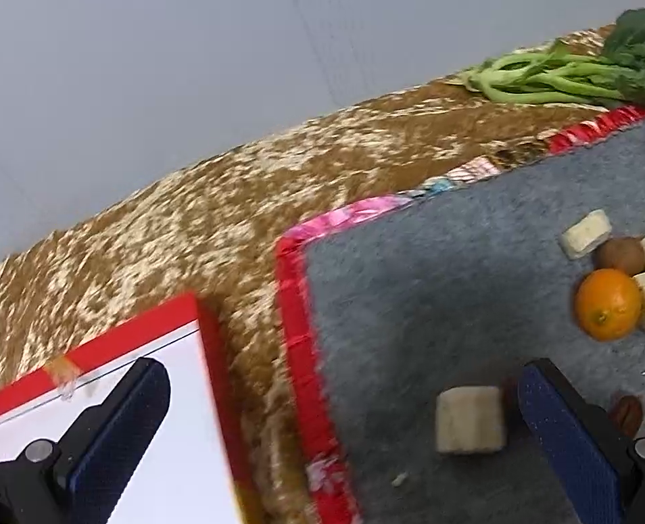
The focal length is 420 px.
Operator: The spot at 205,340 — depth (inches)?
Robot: 8.1 in.
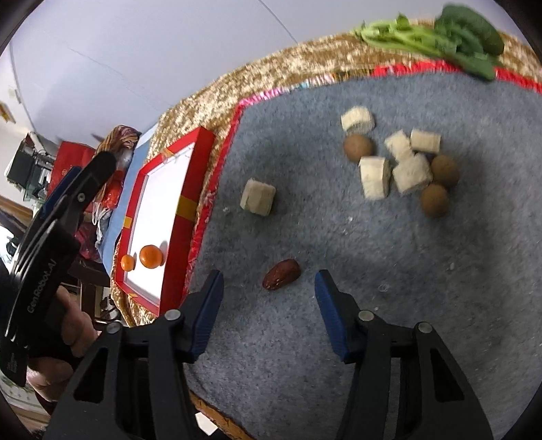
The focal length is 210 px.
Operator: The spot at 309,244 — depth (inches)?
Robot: 6.2 in.
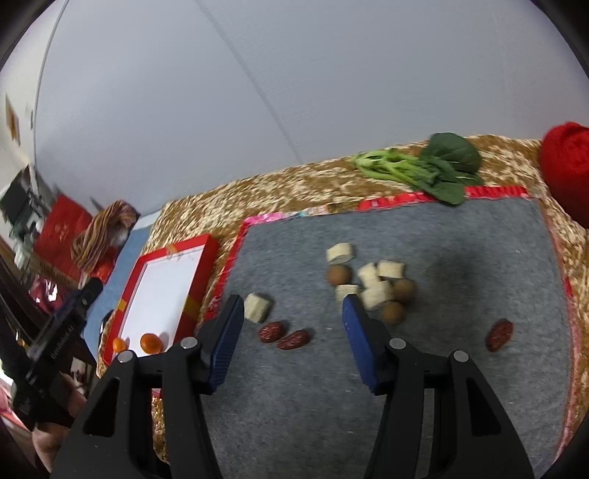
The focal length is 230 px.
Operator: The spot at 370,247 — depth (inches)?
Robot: 9.2 in.
